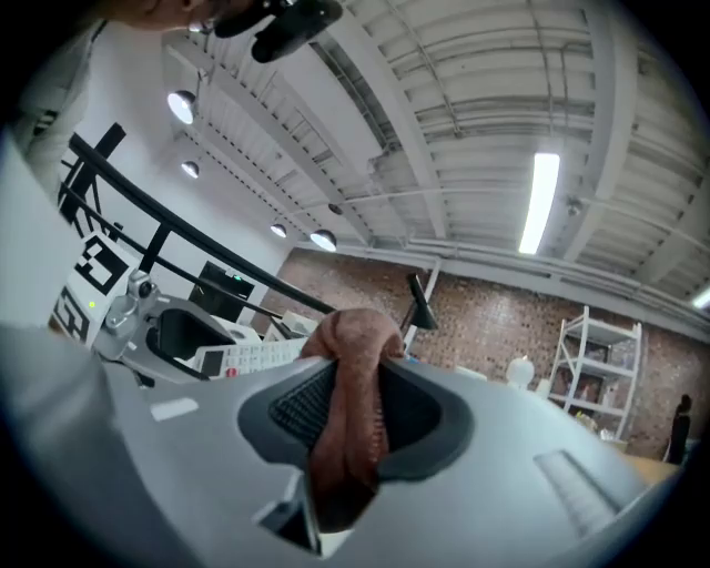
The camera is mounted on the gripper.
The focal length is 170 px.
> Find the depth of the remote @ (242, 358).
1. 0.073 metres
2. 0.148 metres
2
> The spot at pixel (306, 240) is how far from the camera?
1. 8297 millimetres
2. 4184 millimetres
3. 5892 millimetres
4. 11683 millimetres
3
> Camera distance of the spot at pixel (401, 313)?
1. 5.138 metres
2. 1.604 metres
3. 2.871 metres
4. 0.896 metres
3
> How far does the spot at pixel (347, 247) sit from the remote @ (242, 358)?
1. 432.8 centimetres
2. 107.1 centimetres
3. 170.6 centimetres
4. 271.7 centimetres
1
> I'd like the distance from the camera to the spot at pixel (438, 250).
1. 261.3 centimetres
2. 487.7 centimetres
1
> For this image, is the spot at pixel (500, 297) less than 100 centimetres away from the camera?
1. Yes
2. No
2
